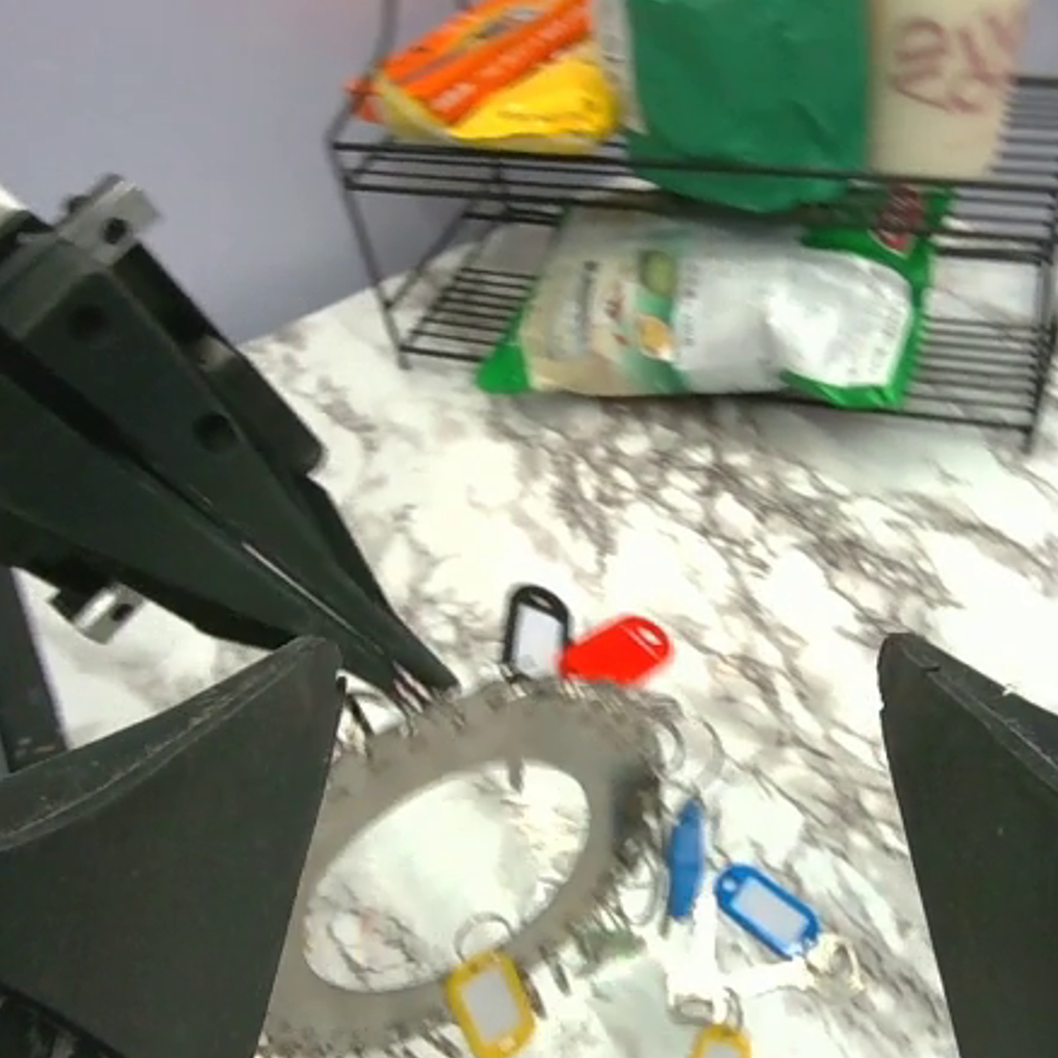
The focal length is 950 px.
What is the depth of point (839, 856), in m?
0.414
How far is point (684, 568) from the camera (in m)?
0.532
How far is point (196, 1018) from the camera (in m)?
0.101
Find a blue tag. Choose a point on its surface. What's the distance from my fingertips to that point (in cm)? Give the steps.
Where the fingertips would meet: at (602, 660), depth ≈ 14.9 cm
Blue tag: at (750, 897), depth ≈ 40.4 cm
Forward = object depth - fingertip depth = 40.4 - 14.9 = 25.5 cm
Right of the fingertips ≈ 5.2 cm
Down from the fingertips ≈ 13.5 cm
Total distance = √(forward² + right² + down²) = √(25.5² + 5.2² + 13.5²) = 29.3 cm
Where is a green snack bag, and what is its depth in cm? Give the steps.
Pixel: (728, 47)
Opposite edges: (614, 80), (870, 80)
Size in pixels = 870 - 614 = 256 px
True size ≈ 12.9 cm
Depth = focal length × true size / size in pixels = 950 × 12.9 / 256 = 47.9 cm
